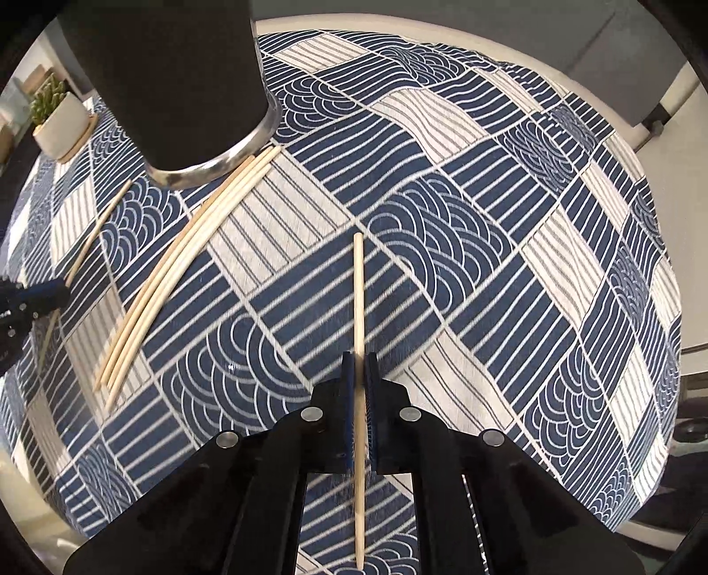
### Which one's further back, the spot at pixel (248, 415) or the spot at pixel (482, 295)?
The spot at pixel (482, 295).

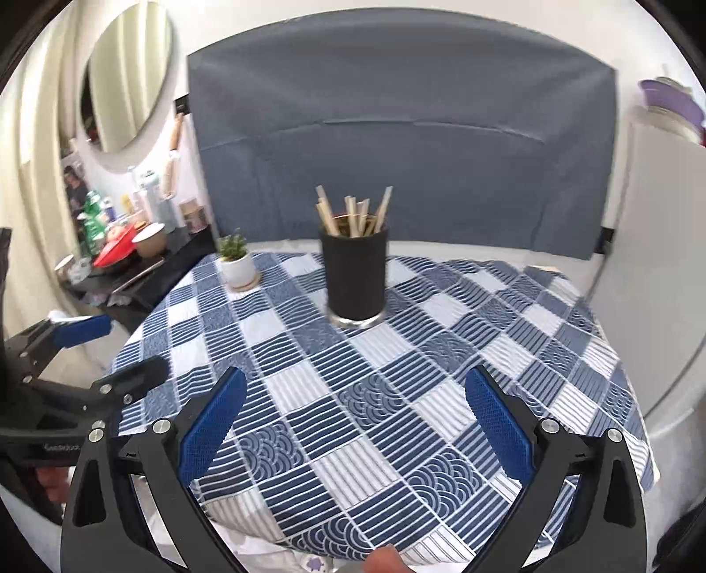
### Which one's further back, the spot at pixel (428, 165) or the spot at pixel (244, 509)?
The spot at pixel (428, 165).

